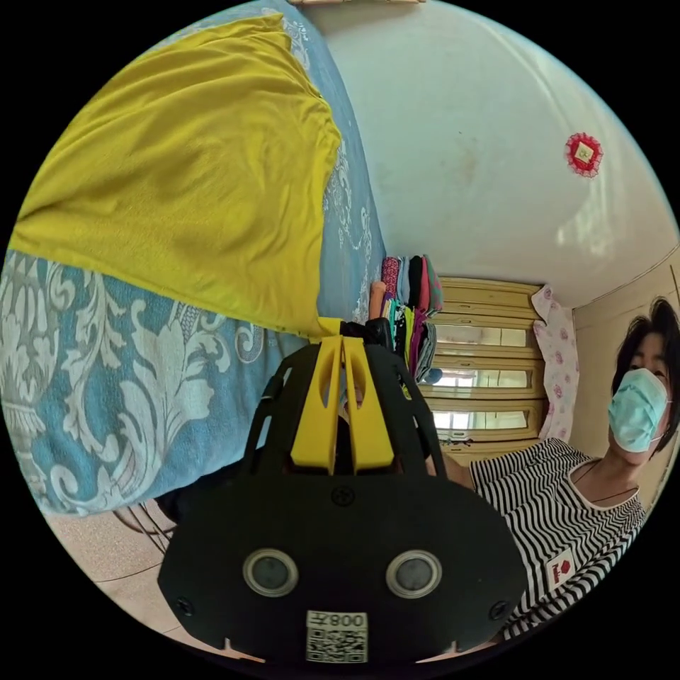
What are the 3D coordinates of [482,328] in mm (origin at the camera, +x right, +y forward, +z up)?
(1508, 1830, 180)

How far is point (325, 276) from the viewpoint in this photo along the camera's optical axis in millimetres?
436

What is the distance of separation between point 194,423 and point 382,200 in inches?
57.91

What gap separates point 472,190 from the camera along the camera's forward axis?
2.772ft

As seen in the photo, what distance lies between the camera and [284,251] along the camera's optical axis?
0.231 m

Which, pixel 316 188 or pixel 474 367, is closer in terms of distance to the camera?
pixel 316 188

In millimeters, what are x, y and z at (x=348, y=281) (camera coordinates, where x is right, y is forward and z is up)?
(23, 636, 209)

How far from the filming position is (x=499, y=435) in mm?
1598

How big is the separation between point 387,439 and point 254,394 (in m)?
0.187

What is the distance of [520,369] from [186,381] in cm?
259.0

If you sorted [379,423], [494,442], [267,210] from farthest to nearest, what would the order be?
1. [494,442]
2. [267,210]
3. [379,423]

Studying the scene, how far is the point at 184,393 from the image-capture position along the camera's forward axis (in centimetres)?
12.8

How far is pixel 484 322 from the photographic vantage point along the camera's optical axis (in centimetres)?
180.8

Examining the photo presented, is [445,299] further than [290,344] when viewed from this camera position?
Yes

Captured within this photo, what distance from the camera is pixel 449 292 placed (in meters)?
1.953

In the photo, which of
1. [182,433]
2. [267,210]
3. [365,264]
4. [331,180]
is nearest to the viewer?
[182,433]

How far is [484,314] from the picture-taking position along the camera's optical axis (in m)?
1.814

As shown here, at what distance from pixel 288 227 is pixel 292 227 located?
12 mm

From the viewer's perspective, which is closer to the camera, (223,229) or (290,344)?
(223,229)

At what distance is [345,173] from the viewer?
20.46 inches

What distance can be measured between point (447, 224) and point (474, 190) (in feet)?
1.268

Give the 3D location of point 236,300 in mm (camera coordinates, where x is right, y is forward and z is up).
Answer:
(-94, 161, 40)

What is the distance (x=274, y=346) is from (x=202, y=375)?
0.116 m
